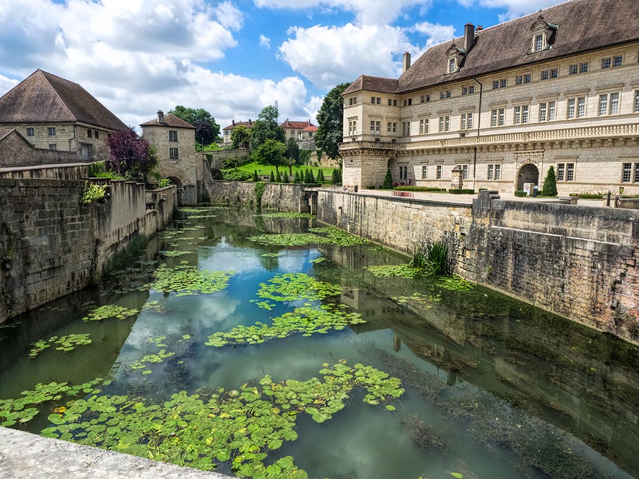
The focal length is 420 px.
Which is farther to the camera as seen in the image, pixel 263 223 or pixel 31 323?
pixel 263 223

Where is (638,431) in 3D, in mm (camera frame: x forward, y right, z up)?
(7359, 5578, -3366)

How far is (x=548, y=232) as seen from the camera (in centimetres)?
1293

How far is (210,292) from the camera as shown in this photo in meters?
14.4

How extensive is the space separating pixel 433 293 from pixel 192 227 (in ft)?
74.7

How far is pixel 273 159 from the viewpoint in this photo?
2862 inches

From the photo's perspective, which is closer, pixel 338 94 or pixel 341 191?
pixel 341 191

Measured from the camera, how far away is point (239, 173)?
61844 mm

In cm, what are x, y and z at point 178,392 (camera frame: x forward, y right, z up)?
(798, -268, -291)

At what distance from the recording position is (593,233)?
38.0ft

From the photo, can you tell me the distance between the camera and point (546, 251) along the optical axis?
41.5 feet

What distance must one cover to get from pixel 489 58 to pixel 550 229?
27197 mm

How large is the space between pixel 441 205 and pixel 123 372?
14086 millimetres

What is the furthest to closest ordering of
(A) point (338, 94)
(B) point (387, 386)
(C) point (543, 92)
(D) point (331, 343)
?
1. (A) point (338, 94)
2. (C) point (543, 92)
3. (D) point (331, 343)
4. (B) point (387, 386)

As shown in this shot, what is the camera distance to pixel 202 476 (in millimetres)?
2367

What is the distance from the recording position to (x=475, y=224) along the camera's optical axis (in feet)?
52.5

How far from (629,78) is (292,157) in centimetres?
5902

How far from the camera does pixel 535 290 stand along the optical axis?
512 inches

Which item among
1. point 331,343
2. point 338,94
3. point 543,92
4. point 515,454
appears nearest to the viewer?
point 515,454

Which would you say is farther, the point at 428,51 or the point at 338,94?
the point at 338,94

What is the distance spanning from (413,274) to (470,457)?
36.9ft

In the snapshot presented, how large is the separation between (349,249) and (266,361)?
14615 millimetres

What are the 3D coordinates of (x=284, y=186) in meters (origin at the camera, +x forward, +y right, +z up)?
(47.75, -3.97, 5.97)
